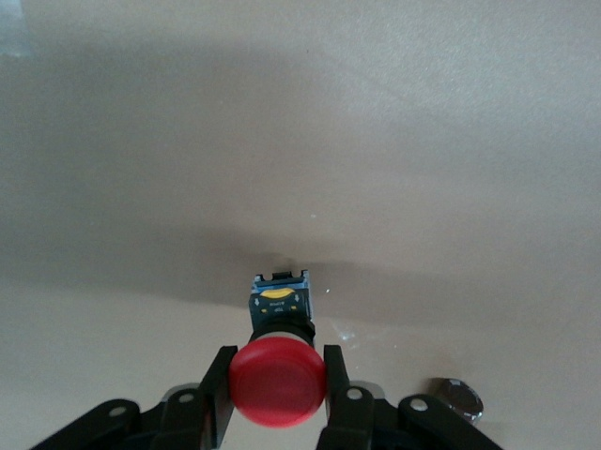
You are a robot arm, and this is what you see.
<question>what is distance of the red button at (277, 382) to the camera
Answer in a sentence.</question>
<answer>From the viewpoint of this photo, the red button at (277, 382) is 13.8 cm away.</answer>
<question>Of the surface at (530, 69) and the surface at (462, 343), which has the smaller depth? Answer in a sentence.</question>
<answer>Of the surface at (530, 69) and the surface at (462, 343), the camera is closer to the surface at (530, 69).</answer>
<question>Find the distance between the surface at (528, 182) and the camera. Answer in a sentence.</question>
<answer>The camera is separated from the surface at (528, 182) by 20.0 cm.</answer>
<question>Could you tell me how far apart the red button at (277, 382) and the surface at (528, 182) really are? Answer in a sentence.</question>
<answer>Taking depth into account, the red button at (277, 382) and the surface at (528, 182) are 17.0 cm apart.</answer>
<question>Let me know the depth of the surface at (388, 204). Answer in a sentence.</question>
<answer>The camera is separated from the surface at (388, 204) by 20.3 cm.</answer>
